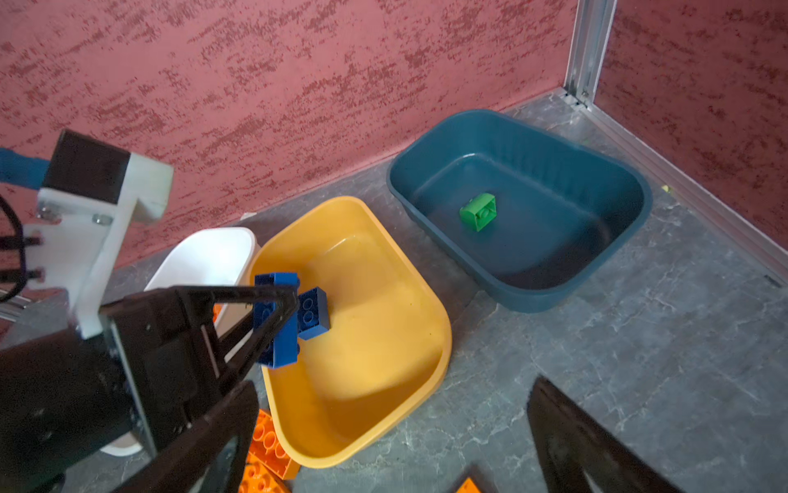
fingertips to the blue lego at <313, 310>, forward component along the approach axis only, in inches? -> 7.6 inches
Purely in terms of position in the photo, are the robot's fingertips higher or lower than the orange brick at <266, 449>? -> Higher
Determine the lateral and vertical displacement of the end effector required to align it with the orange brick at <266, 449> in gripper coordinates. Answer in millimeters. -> 111 millimeters left, 189 millimeters down
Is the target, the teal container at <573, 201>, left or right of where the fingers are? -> Right
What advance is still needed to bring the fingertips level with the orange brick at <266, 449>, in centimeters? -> 8.6 centimeters
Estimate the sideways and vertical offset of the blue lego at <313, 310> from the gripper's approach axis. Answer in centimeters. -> 8.5 centimeters left, 12.7 centimeters down
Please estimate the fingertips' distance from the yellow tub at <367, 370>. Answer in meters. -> 0.204 meters
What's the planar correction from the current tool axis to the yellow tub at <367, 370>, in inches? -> 0.8 inches left, 6.0 inches down
